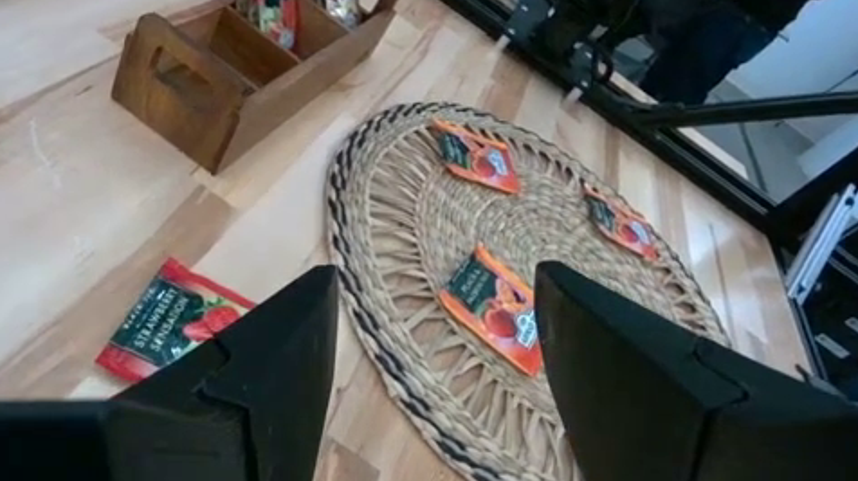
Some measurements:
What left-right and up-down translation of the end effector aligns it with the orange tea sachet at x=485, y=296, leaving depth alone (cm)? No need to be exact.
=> 5 centimetres to the right, then 14 centimetres down
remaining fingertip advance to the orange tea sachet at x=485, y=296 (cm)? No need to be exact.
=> 24 centimetres
